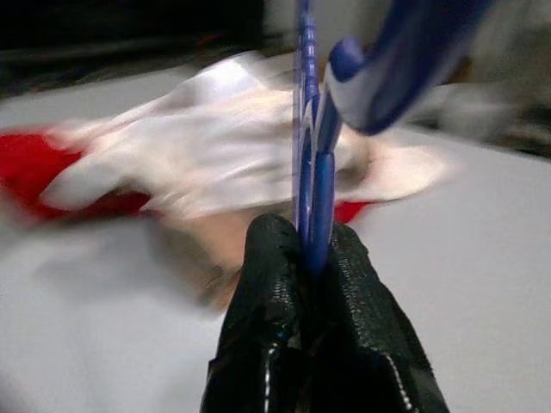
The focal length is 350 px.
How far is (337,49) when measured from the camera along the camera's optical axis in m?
0.06

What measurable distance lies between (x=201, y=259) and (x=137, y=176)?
0.10m

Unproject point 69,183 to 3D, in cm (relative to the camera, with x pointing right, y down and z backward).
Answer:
(-18.1, -1.8, -30.3)

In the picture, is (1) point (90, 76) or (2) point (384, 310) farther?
(1) point (90, 76)

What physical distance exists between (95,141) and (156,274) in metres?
0.15

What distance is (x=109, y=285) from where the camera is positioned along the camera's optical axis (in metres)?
0.26

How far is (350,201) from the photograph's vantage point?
37.0 centimetres

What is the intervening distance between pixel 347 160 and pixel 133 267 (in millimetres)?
219

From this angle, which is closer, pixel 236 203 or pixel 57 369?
pixel 57 369

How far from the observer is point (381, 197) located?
38.8 cm

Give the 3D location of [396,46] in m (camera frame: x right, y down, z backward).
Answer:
(0.016, -0.021, -0.045)

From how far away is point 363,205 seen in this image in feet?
1.22

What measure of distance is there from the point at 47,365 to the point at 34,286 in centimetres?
7.2

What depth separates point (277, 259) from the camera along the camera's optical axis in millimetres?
68

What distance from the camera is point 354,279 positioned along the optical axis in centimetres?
6.5

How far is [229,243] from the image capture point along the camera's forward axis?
277 mm

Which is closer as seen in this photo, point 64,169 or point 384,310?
point 384,310
